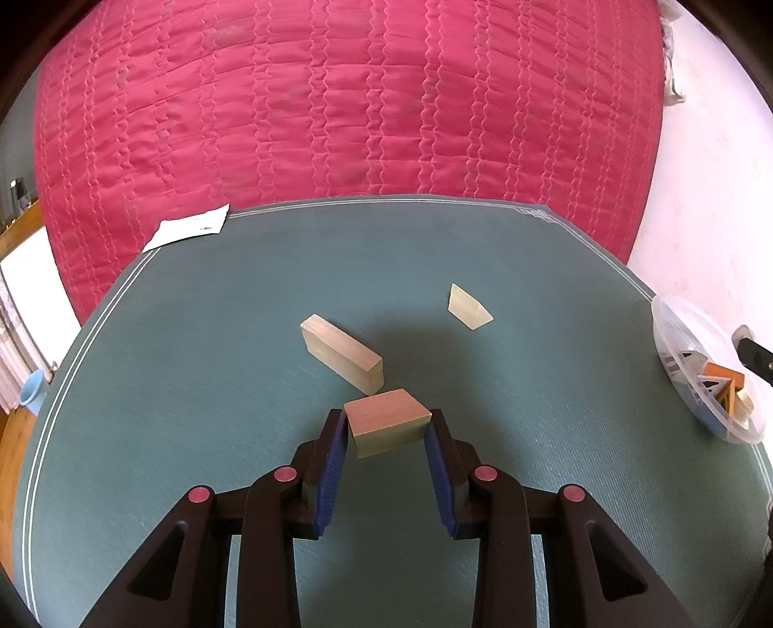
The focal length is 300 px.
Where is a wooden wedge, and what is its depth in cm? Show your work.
Pixel: (467, 307)
Edge pixels: (449, 294), (484, 324)
Size in pixels = sqrt((484 - 449)^2 + (324 - 294)^2) = 46 px
Real size: about 3.7 cm
Depth = focal length * real size / size in pixels = 300 * 3.7 / 46 = 24.1 cm
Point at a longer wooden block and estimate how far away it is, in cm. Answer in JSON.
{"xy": [341, 353], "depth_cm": 16.9}
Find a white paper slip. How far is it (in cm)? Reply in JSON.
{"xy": [187, 232], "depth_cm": 36.6}
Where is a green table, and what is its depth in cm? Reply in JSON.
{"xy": [193, 387], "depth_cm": 17.6}
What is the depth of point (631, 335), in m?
0.239
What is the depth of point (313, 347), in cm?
19.2
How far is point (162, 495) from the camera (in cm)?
11.7
